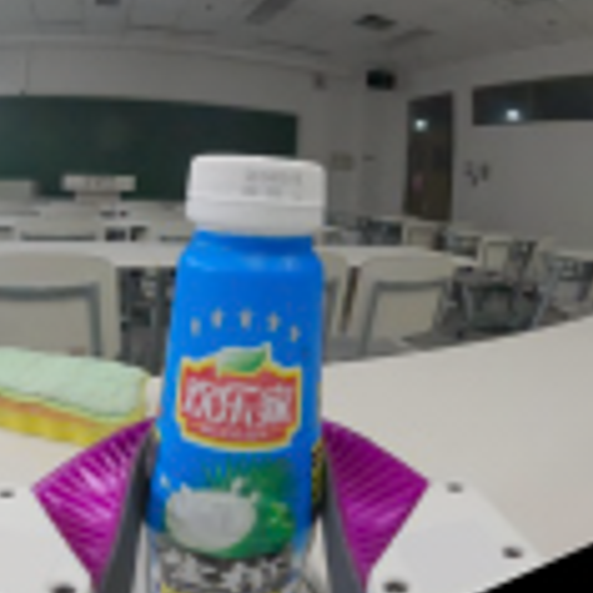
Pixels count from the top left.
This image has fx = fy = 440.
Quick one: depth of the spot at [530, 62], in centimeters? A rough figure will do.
410 cm.
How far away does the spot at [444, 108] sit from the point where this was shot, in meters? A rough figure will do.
5.45 m.
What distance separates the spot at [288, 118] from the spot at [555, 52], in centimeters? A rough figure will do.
387 cm.
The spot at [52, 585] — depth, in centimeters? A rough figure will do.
6 cm.
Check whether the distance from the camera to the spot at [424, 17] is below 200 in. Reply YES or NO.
YES.
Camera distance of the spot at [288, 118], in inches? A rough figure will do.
236 in.
